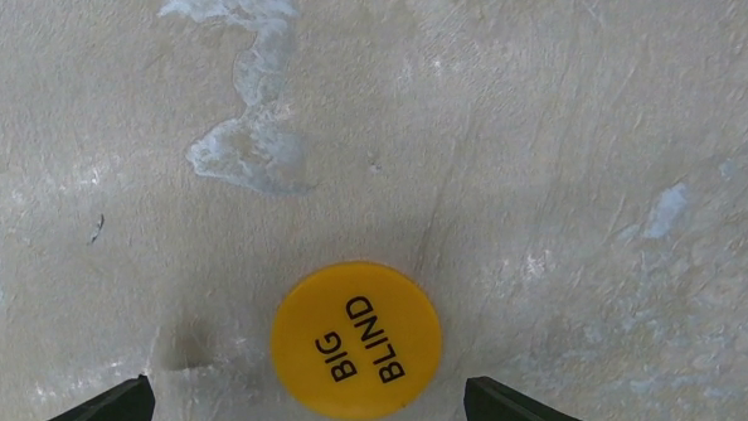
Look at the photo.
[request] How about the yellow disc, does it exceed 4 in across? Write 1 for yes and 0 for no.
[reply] 0
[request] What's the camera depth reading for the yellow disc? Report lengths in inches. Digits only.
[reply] 6.1
